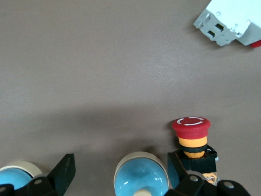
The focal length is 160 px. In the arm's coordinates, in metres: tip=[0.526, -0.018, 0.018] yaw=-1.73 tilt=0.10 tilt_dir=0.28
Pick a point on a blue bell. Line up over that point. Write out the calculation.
Blue bell: pixel (141, 174)
Where the gripper would land: (123, 147)
Gap right in the picture ≈ 0.021 m
Gap up in the picture ≈ -0.016 m
Picture right, in the arm's axes = (cos(yaw), sin(yaw)) = (cos(-1.73), sin(-1.73)) = (-0.159, -0.987)
Picture up, in the arm's axes = (-sin(yaw), cos(yaw)) = (0.987, -0.159)
Move = gap right × picture right + gap up × picture up = 0.021 × (-0.159, -0.987) + (-0.016) × (0.987, -0.159) = (-0.019, -0.018) m
Goal = tip + move = (0.526, -0.018) + (-0.019, -0.018) = (0.507, -0.036) m
Length of the move = √((-0.019)² + (-0.018)²) = 0.026 m
Lined up before moving (within 0.02 m)? 0.026 ≥ 0.02, so no
